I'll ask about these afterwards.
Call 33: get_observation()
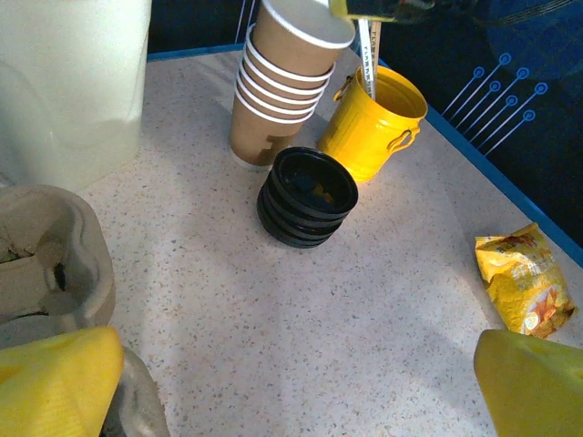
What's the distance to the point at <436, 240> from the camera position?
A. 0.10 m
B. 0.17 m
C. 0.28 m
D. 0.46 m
D
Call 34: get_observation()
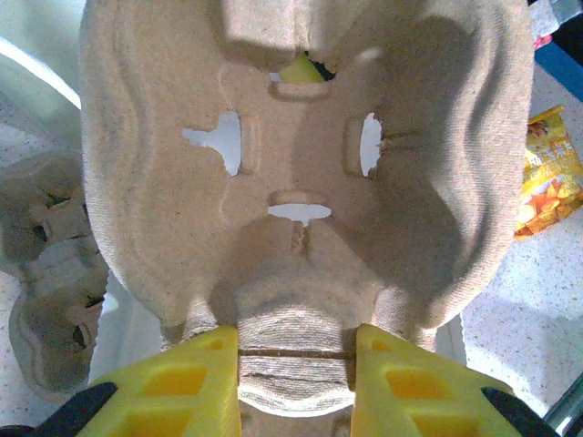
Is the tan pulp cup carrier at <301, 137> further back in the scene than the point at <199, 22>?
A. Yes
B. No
A
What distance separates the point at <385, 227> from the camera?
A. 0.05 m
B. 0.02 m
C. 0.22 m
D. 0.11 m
D
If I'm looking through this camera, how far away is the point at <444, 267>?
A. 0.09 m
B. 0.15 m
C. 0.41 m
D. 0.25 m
A
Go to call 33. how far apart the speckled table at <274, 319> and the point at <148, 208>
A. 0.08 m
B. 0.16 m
B
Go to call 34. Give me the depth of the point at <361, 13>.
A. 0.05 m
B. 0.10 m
B
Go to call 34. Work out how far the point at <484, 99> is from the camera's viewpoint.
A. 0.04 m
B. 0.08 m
B
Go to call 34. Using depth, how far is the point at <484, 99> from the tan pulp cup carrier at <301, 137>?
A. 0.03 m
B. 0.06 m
B
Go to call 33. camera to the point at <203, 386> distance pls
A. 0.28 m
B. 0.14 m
A
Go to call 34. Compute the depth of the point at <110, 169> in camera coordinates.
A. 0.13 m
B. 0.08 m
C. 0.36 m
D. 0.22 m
B
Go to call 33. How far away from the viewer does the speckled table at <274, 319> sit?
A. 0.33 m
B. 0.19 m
A
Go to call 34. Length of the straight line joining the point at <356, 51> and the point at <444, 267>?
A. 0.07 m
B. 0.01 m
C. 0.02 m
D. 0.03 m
A
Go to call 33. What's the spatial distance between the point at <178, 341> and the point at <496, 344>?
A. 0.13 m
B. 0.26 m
B
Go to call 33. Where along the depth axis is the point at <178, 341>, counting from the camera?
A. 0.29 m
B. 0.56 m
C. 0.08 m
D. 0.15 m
A
